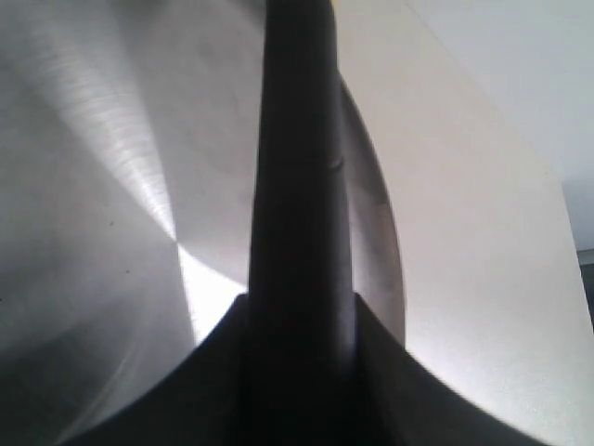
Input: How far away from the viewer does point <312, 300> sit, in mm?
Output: 80 mm.
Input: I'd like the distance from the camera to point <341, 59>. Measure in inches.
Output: 11.1 in.
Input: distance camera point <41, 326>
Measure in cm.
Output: 11.7 cm.
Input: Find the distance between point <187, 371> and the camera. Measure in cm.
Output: 7.6 cm.
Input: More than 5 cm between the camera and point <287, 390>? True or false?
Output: True.
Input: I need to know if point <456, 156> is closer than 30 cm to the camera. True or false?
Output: False.
